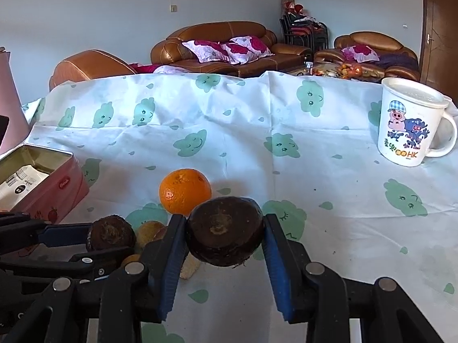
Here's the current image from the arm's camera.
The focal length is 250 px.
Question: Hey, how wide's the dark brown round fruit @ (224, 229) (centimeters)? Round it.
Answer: approximately 4 cm

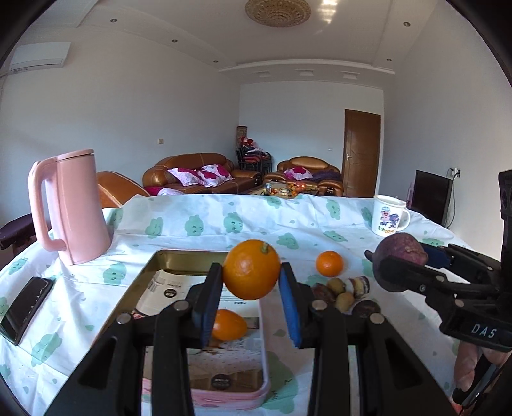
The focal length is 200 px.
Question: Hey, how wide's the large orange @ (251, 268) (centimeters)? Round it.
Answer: approximately 3 cm

